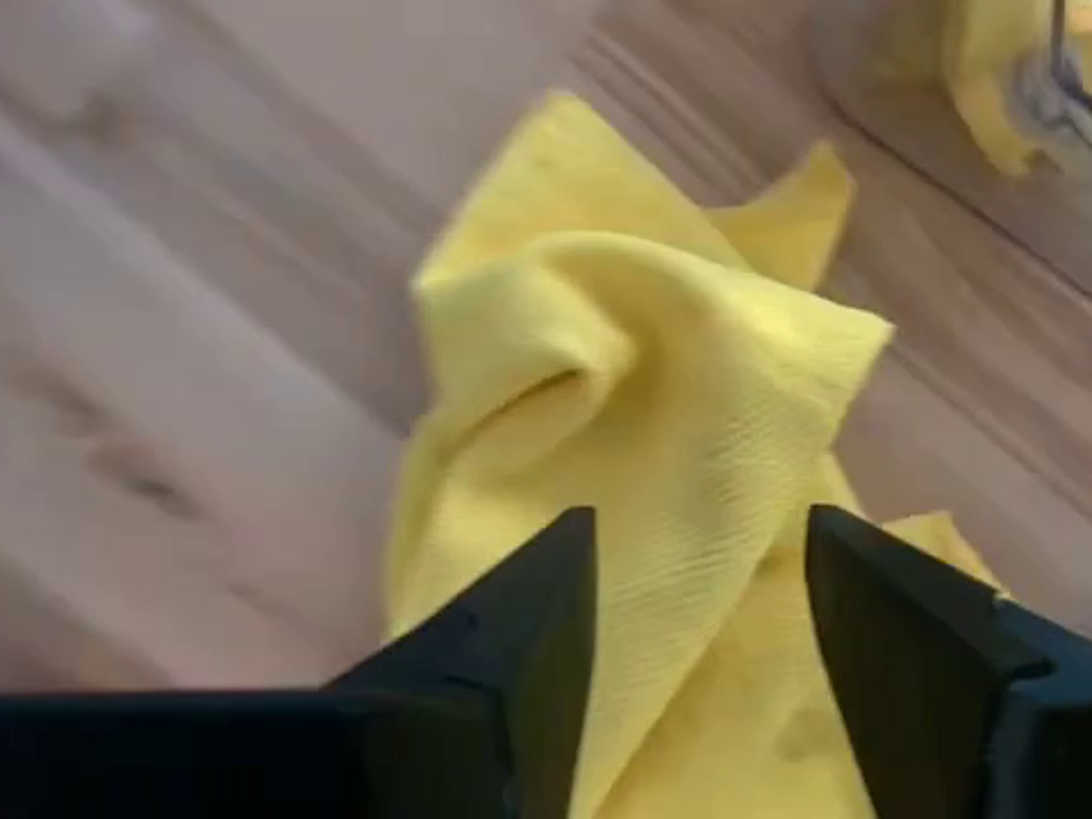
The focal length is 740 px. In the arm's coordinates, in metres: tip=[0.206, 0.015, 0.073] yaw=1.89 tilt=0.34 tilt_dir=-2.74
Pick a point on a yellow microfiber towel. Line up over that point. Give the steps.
Yellow microfiber towel: pixel (651, 367)
Where the gripper would land: (701, 504)
Offset right in the image ≈ -0.010 m
Offset up in the image ≈ 0.027 m
Image right, in the arm's axes = (cos(yaw), sin(yaw)) = (cos(1.89), sin(1.89)) = (-0.314, 0.949)
Image up, in the arm's axes = (-sin(yaw), cos(yaw)) = (-0.949, -0.314)
Move = offset right × image right + offset up × image up = -0.010 × (-0.314, 0.949) + 0.027 × (-0.949, -0.314) = (-0.022, -0.018) m
Goal = tip + move = (0.206, 0.015) + (-0.022, -0.018) = (0.184, -0.003) m
Distance to move = √((-0.022)² + (-0.018)²) = 0.028 m
Already lined up (within 0.02 m)? 0.028 ≥ 0.02, so no
